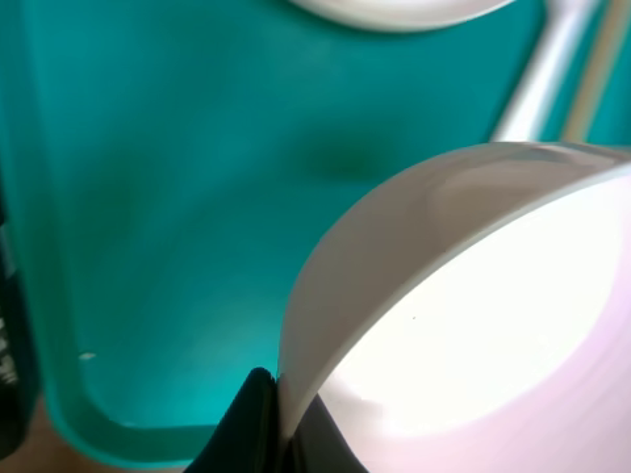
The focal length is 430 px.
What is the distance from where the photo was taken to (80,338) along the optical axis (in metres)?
0.21

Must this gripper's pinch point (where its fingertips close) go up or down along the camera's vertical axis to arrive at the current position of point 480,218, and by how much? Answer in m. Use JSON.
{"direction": "up", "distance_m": 0.037}

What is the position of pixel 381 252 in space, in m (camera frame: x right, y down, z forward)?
(0.012, 0.003, 0.081)

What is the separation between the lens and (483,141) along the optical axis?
0.697ft

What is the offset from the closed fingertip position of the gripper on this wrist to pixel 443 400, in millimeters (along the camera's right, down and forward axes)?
(51, 19, 47)

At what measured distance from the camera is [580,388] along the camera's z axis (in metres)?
0.13

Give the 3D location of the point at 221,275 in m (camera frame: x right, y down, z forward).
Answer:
(-0.047, 0.019, 0.210)

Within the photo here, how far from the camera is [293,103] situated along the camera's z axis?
0.19 meters

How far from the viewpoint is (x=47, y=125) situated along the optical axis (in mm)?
171

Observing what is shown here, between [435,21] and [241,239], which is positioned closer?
[435,21]

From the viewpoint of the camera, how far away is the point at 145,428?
23.2 cm

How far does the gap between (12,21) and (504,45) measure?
0.20 metres

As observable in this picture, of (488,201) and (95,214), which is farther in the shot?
(95,214)

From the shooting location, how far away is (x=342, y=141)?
0.652 feet

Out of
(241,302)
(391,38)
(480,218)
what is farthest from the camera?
(241,302)

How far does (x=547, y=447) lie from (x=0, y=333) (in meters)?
0.23

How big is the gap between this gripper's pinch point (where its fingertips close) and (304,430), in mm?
30

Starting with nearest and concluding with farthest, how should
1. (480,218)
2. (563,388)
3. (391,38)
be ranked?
(480,218)
(563,388)
(391,38)

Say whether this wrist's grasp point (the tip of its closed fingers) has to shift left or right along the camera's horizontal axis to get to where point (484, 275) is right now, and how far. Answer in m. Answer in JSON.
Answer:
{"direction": "right", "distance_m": 0.057}

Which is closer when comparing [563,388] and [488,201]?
[488,201]

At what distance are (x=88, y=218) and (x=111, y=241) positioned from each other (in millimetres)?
14

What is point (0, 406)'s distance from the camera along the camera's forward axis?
20.7 cm

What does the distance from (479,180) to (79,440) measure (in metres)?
0.23

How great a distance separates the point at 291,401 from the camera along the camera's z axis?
7.3cm

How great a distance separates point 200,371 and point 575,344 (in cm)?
17.3

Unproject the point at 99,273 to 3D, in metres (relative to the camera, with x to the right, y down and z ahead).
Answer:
(-0.105, 0.018, 0.198)

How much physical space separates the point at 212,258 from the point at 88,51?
0.341ft
